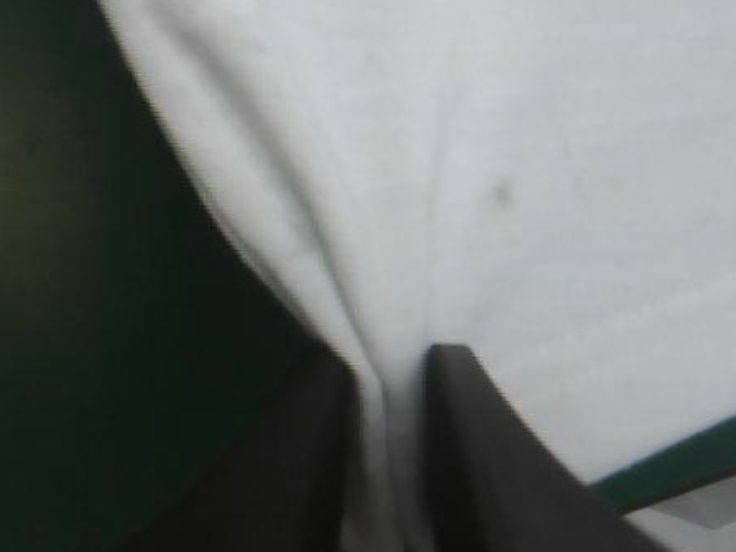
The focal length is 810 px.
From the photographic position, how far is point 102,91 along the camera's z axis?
140 millimetres

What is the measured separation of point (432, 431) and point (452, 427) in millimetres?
16

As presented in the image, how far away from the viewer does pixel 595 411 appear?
15.6 cm

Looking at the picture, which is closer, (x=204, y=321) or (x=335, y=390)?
(x=335, y=390)

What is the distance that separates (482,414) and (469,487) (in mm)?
13

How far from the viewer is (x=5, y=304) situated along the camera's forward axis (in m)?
0.15

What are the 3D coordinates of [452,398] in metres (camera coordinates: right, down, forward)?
(0.010, 0.015, 0.100)

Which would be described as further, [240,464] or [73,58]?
[73,58]

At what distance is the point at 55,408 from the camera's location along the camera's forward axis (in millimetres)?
153

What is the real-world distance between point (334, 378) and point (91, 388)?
65 millimetres

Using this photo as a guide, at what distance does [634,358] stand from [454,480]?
0.08 m

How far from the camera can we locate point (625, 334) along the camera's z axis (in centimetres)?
15.6

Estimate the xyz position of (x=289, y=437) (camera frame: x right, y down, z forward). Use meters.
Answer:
(-0.008, 0.018, 0.092)

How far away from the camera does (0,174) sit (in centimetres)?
14.1

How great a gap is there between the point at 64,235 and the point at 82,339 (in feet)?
0.06

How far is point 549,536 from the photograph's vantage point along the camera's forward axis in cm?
7.3

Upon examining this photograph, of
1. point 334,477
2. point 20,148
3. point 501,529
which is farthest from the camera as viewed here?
point 20,148

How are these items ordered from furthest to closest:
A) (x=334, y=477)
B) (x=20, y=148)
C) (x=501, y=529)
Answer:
(x=20, y=148)
(x=334, y=477)
(x=501, y=529)

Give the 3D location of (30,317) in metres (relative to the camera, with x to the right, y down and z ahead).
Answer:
(-0.060, 0.007, 0.148)

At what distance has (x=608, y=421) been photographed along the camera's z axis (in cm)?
15.7

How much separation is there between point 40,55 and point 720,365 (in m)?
0.14

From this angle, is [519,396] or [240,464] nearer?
[240,464]

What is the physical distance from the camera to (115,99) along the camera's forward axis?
0.14 metres
